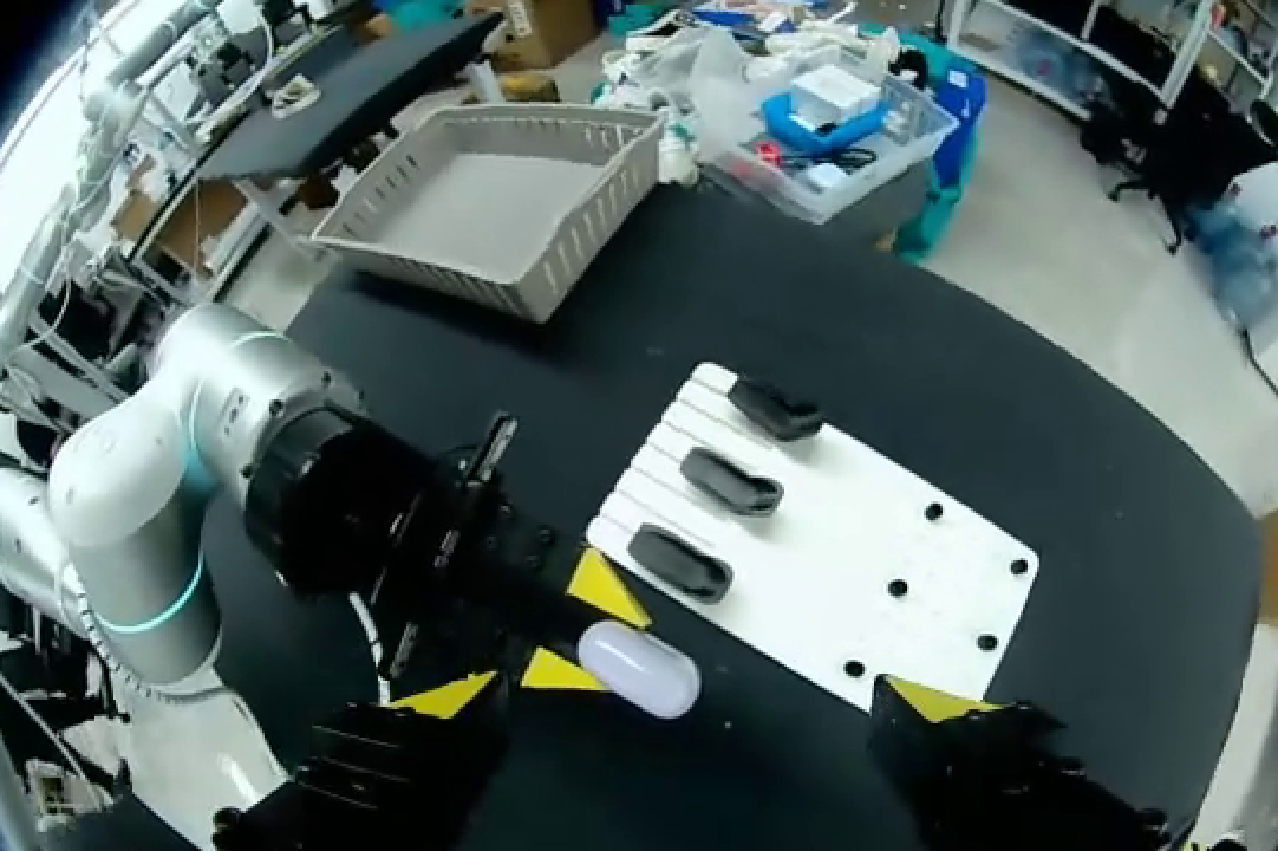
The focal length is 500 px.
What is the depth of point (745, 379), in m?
0.33
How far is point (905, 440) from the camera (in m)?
0.35
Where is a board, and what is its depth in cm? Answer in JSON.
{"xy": [870, 556], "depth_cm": 32.0}
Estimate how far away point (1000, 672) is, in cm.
29.7
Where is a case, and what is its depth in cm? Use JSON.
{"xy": [639, 667], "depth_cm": 17.6}
